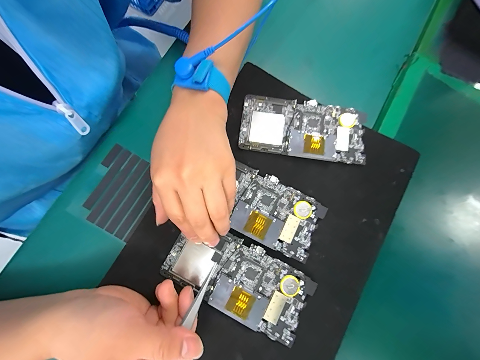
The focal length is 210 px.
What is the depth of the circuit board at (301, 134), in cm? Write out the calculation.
Edges: (241, 120), (362, 136)
Real span ≈ 15.3 cm
Apparent span = sqrt((362 - 241)^2 + (136 - 120)^2) = 122 px
Depth = focal length * real span / apparent span = 210 * 15.3 / 122 = 26.3 cm
